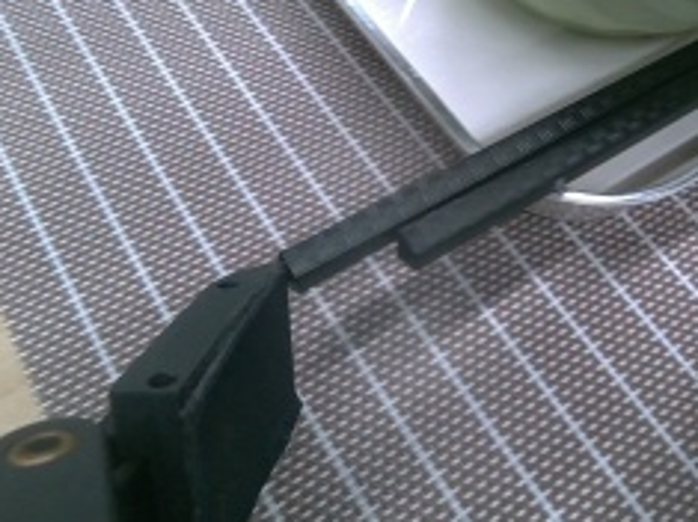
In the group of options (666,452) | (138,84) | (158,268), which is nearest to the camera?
(666,452)

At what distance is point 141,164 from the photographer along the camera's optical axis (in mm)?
144

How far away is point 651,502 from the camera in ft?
0.34

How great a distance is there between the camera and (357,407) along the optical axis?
116mm

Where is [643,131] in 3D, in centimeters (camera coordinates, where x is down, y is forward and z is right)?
(-2.3, 10.7, 5.2)

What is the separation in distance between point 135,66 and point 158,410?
4.41 inches

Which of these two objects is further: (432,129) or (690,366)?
(432,129)

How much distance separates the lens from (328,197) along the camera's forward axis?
0.14 meters

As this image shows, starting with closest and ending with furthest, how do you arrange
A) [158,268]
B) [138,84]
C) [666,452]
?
1. [666,452]
2. [158,268]
3. [138,84]

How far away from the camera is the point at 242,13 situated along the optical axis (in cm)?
16.3

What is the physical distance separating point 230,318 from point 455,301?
56 mm

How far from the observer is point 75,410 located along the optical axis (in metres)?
0.12

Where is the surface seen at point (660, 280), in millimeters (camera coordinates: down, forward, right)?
(4, 123, 63)

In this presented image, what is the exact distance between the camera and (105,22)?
16.4 centimetres

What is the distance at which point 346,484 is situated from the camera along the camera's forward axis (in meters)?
0.11

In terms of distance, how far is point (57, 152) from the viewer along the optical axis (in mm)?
147

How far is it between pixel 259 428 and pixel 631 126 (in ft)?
0.26

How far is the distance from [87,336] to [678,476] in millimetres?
110

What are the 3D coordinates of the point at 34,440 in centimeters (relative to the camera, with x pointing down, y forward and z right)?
(1.8, 6.9, -3.1)

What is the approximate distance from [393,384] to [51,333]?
6.4 centimetres

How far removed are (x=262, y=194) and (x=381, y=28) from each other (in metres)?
0.05
